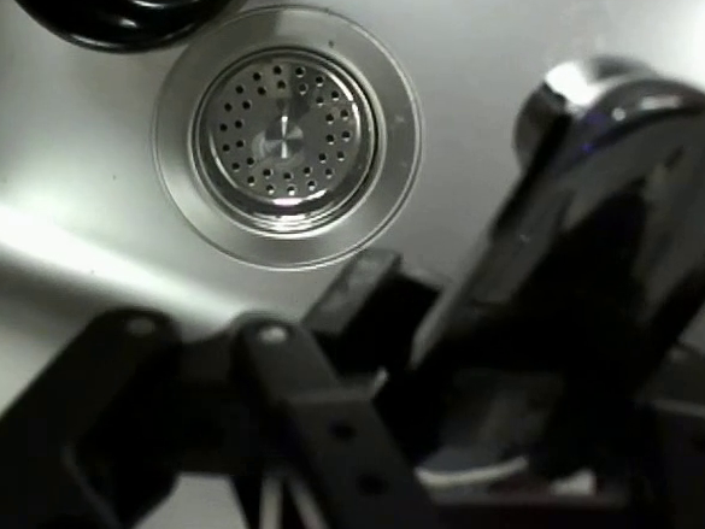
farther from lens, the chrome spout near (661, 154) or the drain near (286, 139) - the drain
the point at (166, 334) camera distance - 12.2 centimetres
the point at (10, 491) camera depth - 9.1 centimetres
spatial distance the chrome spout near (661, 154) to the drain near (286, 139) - 28.4 centimetres
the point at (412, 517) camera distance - 8.6 centimetres
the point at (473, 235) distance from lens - 41.3 centimetres
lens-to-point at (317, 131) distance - 39.2 centimetres
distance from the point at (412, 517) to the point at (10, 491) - 4.2 centimetres
